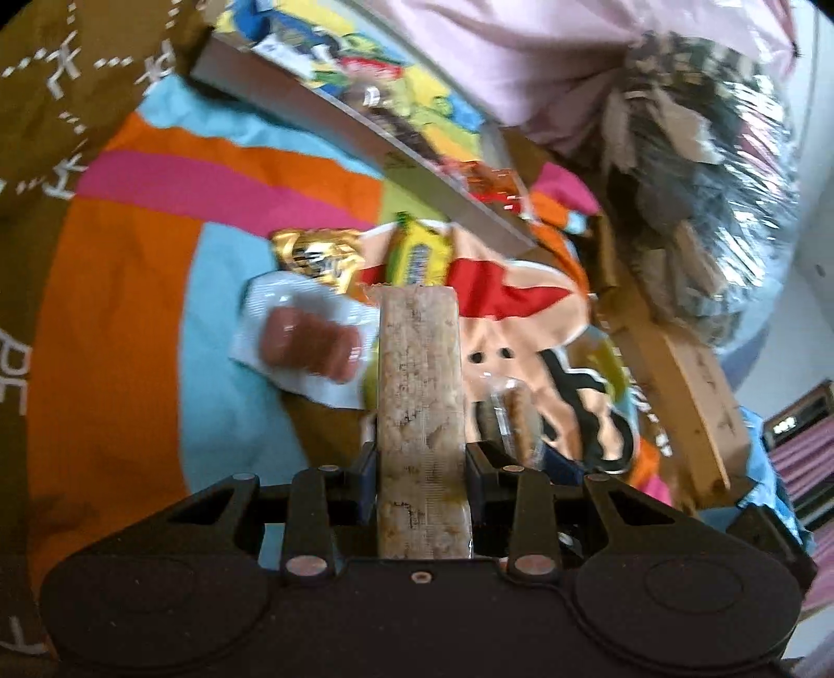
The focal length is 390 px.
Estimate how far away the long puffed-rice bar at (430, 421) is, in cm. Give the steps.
Physical span ≈ 3.2 cm
Edges: (377, 423), (464, 421)
Apparent span = √((464 - 377)² + (423 - 421)²) = 87 px
Distance from the camera = focal length × physical span / apparent span = 390 × 3.2 / 87 = 14.3 cm
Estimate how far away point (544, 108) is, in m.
0.541
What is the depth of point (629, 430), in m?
0.370
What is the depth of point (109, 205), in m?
0.127
